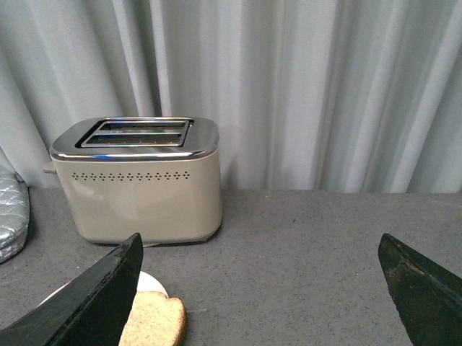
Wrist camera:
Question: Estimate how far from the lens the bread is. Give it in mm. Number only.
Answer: 350

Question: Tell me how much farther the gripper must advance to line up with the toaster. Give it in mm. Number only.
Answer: 278

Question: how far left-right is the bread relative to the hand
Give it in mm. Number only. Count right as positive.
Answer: -105

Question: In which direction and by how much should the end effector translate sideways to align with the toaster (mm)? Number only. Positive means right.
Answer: -139

